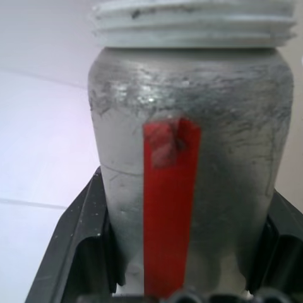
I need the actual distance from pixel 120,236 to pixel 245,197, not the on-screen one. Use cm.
3.2 cm

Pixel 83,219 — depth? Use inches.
2.5 in

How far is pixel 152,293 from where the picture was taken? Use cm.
6.4 cm

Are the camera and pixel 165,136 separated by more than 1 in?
Yes

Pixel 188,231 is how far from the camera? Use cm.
5.6 cm

